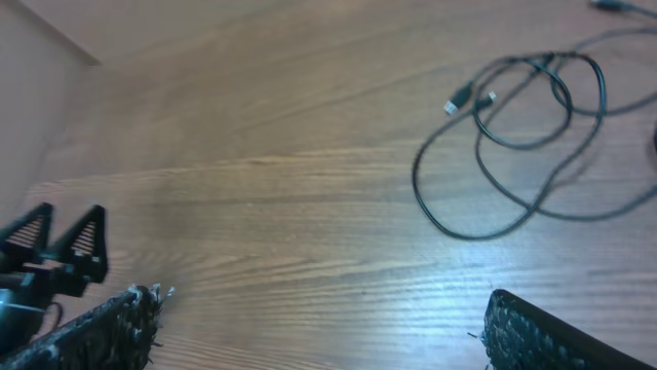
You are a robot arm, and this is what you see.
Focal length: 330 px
fingers to the small plug @ (459, 99) how far
I need it in cm. Number only.
Answer: 41.7
